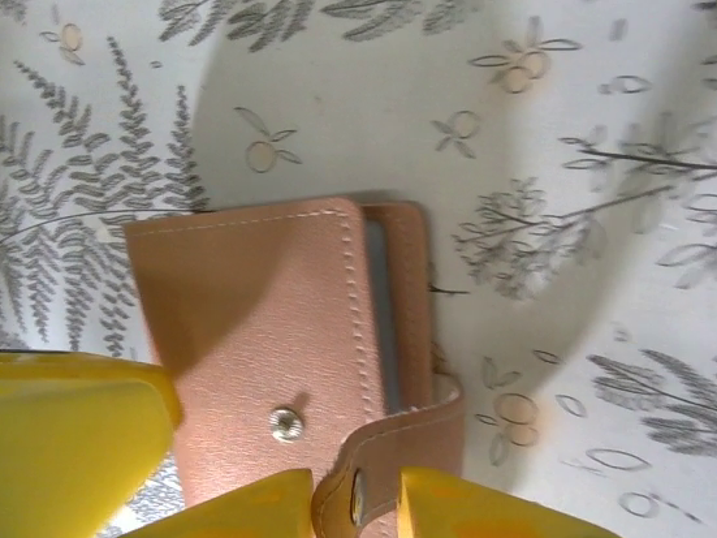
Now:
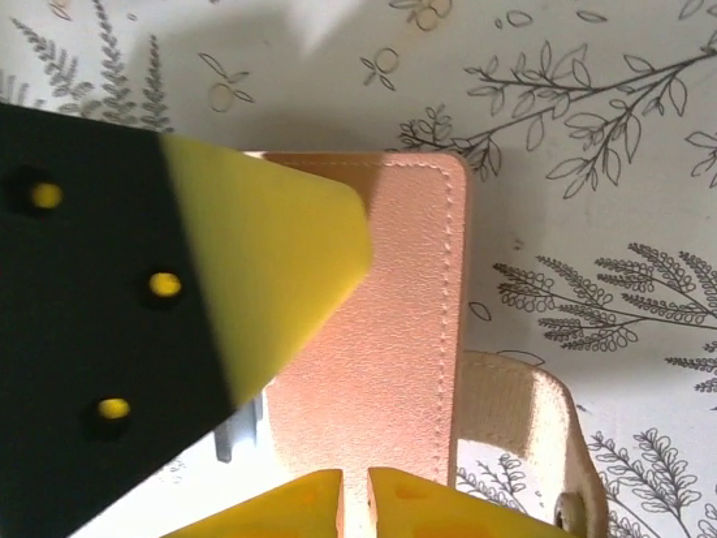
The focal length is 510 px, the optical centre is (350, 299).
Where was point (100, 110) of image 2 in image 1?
[118, 163]
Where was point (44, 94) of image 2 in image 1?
[53, 144]
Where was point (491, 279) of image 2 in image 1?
[585, 371]
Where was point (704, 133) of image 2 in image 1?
out of view
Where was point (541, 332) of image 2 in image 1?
[647, 433]
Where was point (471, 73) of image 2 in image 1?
[570, 143]
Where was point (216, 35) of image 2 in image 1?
[256, 88]
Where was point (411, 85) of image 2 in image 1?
[495, 153]
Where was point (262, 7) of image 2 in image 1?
[312, 58]
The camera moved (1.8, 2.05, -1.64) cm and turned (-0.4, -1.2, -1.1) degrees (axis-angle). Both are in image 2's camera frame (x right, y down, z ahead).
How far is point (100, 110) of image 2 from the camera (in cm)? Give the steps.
Same point in image 1: (118, 163)
Lens distortion: small
Corrected for the turn = (118, 163) rotated by (0.4, 1.2, 1.1) degrees = (133, 156)
Parallax in y = 156 - 110 = 46 px
Pixels from centre = 156 - 299 = -143 px
Depth = (focal length * move down - pixels from centre * move ahead) / parallax = (510 * 2.05 - (-143) * (-1.64)) / 46 = (1045.5 - 234.52) / 46 = 810.98 / 46 = 17.6 cm
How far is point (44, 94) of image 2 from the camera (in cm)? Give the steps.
Same point in image 1: (53, 144)
Lens distortion: small
Corrected for the turn = (53, 144) rotated by (0.4, 1.2, 1.1) degrees = (70, 136)
Parallax in y = 136 - 94 = 42 px
Pixels from centre = 136 - 299 = -163 px
Depth = (focal length * move down - pixels from centre * move ahead) / parallax = (510 * 2.05 - (-163) * (-1.64)) / 42 = (1045.5 - 267.32) / 42 = 778.18 / 42 = 18.5 cm
